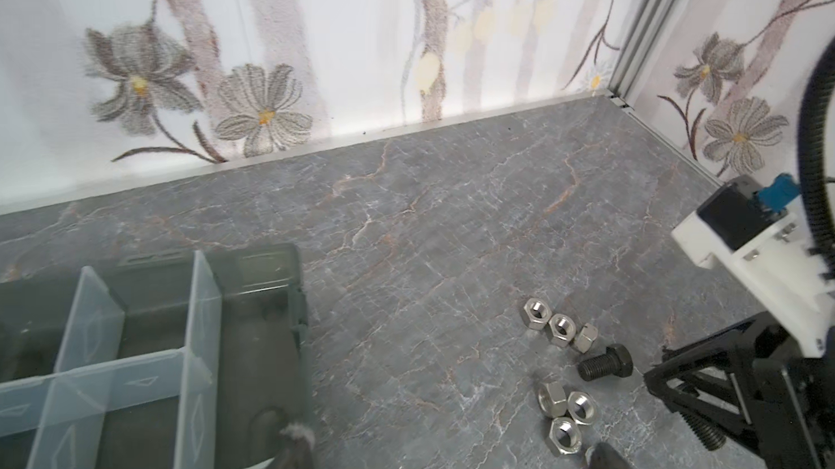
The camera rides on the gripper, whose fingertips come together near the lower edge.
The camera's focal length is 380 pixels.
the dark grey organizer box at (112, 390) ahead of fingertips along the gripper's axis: 10.3 cm
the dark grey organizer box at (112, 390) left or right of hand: left
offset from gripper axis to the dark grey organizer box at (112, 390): 20.2 cm left / 9.0 cm down
